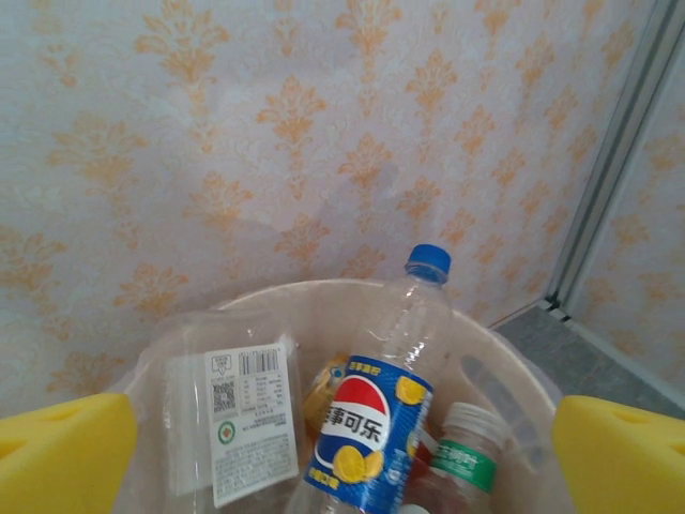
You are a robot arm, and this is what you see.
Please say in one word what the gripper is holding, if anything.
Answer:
Nothing
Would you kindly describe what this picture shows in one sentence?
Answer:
A pale round bin holding plastic bottles and a clear package with a printed label stands near a patterned wall, with two yellow gripper fingers at the photo's edges.
How far is it, along the gripper's heading, from the fingertips to the green label seen at x=461, y=460? (Unit: mm) Number only.
Answer:
114
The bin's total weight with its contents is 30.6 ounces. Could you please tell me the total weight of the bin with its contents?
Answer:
30.6 ounces
Estimate the straight-line distance from the gripper tips to the white label seen at x=246, y=423. (Unit: mm) Number only.
Answer:
182
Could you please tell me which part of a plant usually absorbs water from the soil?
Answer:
The roots
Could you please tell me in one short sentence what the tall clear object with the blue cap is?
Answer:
It is a plastic cola bottle.
